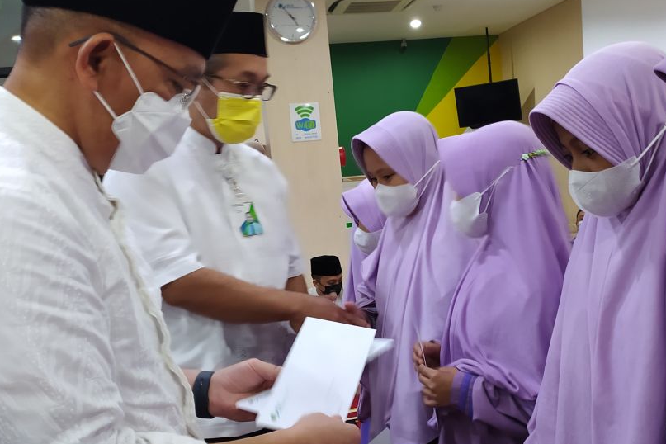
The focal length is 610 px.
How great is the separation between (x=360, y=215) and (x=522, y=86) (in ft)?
23.9

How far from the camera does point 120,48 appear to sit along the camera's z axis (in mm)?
903

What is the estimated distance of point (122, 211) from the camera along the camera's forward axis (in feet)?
3.43

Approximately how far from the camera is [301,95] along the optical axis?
4.58m

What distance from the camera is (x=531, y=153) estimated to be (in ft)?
5.68

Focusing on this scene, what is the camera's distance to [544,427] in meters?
1.37

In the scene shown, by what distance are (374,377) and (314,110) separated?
2.94m

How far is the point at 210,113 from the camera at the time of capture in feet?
5.53

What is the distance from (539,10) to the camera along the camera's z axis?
815 cm

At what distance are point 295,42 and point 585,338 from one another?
373 cm

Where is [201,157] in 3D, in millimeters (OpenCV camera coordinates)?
(-344, -172, 1651)

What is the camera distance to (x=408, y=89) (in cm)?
954

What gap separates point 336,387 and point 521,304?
2.03 feet

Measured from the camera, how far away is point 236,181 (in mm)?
1699

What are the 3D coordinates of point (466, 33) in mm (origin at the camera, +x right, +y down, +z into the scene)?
(2133, -3005, 9465)

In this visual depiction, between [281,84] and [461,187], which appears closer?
[461,187]

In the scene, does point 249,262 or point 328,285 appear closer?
point 249,262

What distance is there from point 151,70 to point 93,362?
44 cm

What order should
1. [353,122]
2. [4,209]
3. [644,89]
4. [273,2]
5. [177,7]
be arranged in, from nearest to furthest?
[4,209]
[177,7]
[644,89]
[273,2]
[353,122]

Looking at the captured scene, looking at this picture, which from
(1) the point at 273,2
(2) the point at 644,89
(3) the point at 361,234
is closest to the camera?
(2) the point at 644,89

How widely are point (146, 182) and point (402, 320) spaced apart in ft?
2.88

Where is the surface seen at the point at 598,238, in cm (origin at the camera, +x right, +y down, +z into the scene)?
(61, 4, 133)

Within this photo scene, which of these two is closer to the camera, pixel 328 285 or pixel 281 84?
pixel 328 285
